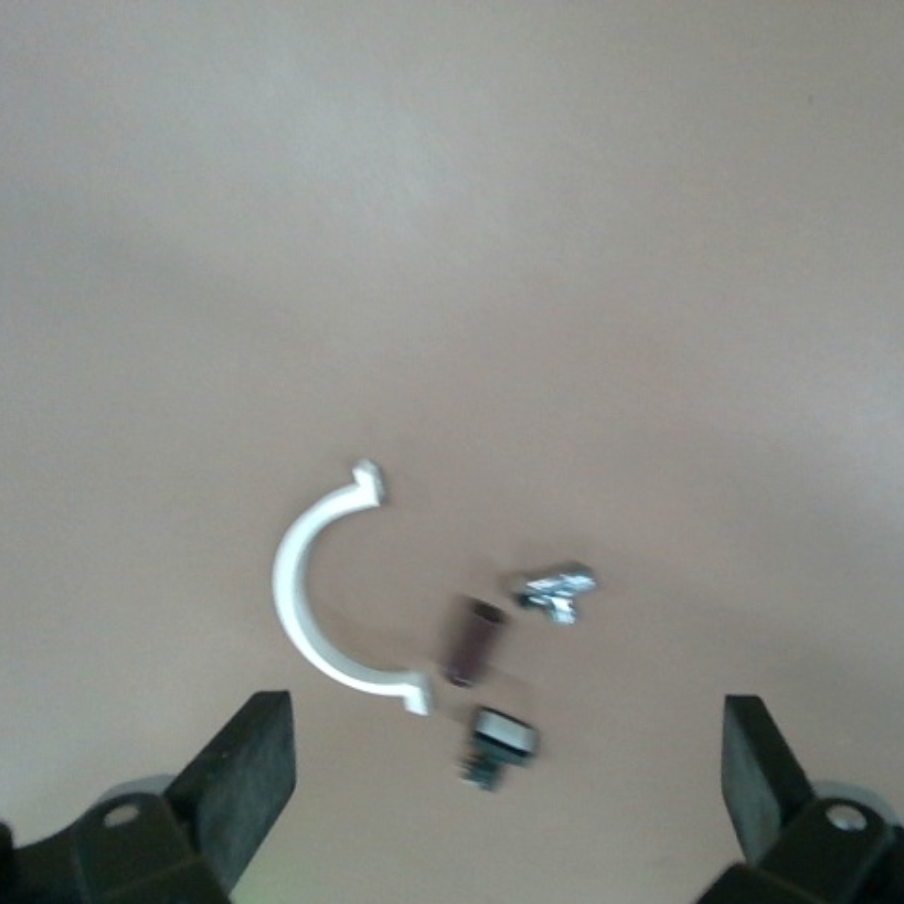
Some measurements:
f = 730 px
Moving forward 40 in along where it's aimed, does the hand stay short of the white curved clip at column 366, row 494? No
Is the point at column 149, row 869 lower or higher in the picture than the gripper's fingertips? The point at column 149, row 869 is lower in the picture.
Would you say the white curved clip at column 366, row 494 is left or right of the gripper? It's left for the white curved clip at column 366, row 494.
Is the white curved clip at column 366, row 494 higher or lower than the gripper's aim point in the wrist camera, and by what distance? Jog 0.1 in up.
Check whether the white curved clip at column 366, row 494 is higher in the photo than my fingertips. Yes.
